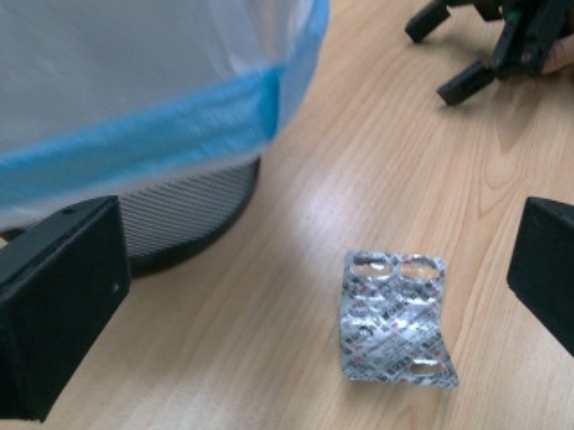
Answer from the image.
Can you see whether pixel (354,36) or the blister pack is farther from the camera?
Pixel (354,36)
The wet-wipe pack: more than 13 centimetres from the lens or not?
Not visible
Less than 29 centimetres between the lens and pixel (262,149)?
Yes
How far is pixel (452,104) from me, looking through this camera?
Approx. 33.0 centimetres
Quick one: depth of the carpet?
Can't see any carpet
